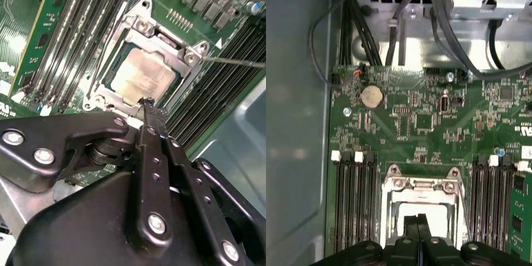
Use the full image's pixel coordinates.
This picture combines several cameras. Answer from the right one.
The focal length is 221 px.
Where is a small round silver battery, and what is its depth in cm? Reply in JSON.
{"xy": [372, 96], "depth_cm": 20.0}
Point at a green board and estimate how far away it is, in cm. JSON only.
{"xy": [421, 127], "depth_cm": 20.3}
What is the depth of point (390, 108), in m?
0.205
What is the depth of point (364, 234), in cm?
20.3
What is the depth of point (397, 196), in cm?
19.7
